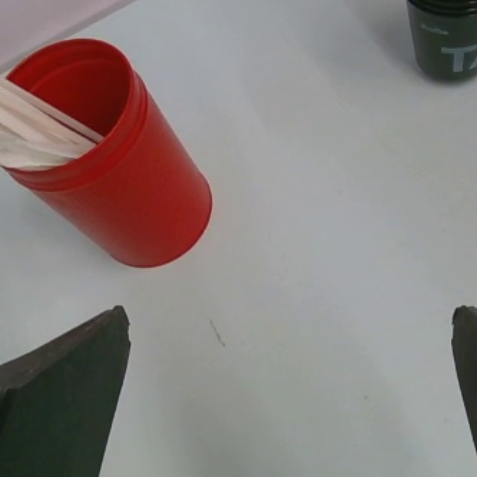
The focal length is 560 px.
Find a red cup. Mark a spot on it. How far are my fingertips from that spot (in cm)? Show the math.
Where the fingertips would meet: at (287, 323), depth ≈ 14.9 cm
Red cup: at (135, 194), depth ≈ 38.1 cm
Ahead = object depth − fingertip depth = 38.1 − 14.9 = 23.2 cm
Right of the fingertips ≈ -10.7 cm
Down from the fingertips ≈ -6.0 cm
Total distance = √(ahead² + right² + down²) = √(23.2² + (-10.7)² + (-6.0)²) = 26.2 cm
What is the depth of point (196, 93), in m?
0.54
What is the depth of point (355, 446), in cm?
38.7
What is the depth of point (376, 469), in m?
0.38
